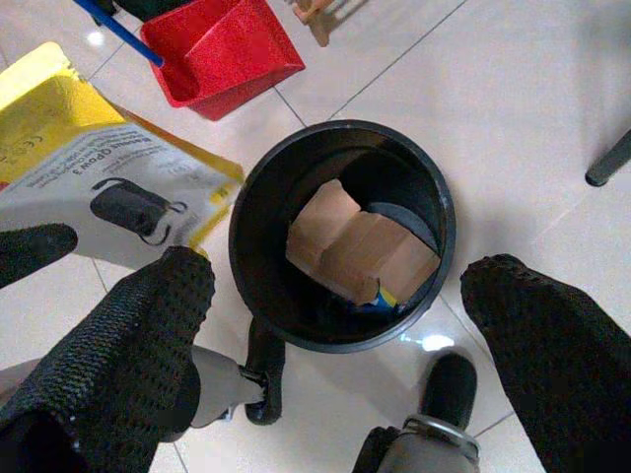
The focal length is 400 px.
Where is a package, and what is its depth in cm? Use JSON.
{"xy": [356, 251], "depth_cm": 59.3}
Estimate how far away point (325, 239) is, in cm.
57.6
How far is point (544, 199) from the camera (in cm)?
56.4
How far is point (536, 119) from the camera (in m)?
0.58
